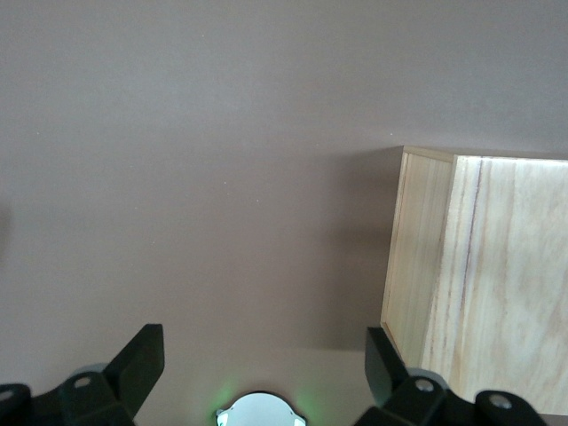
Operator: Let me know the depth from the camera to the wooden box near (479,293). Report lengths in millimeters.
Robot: 425
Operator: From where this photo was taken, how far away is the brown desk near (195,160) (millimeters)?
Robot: 608
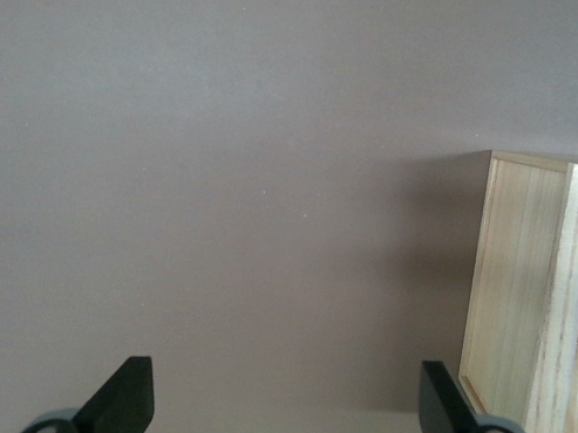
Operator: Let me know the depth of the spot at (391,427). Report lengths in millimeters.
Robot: 693
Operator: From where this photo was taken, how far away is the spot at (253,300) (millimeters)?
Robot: 672
